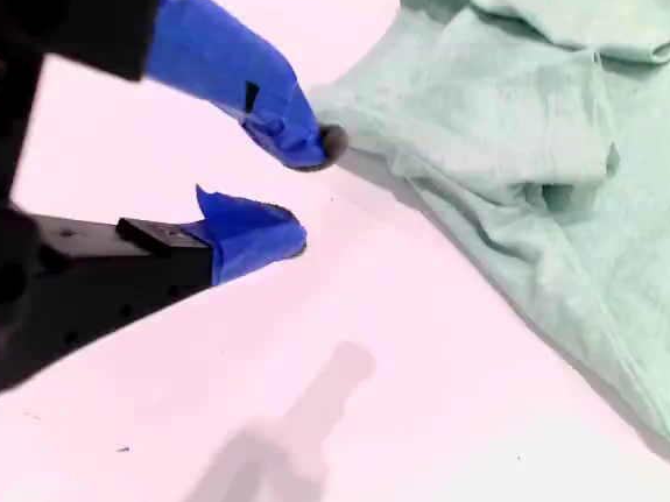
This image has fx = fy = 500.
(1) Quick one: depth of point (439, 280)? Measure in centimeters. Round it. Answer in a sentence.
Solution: Point (439, 280) lies at roughly 18 centimeters from the camera.
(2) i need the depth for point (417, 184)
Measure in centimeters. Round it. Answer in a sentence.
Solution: The distance from the camera to point (417, 184) is 20 centimeters.
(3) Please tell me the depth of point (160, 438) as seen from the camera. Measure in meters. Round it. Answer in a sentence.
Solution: The distance from the camera to point (160, 438) is 0.18 meters.
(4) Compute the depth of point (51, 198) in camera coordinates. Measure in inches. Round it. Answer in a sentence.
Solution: The distance from the camera to point (51, 198) is 13 inches.
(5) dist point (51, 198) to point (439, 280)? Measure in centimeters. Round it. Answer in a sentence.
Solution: Point (51, 198) and point (439, 280) sit about 27 centimeters from each other.
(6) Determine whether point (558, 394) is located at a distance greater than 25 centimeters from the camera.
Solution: no
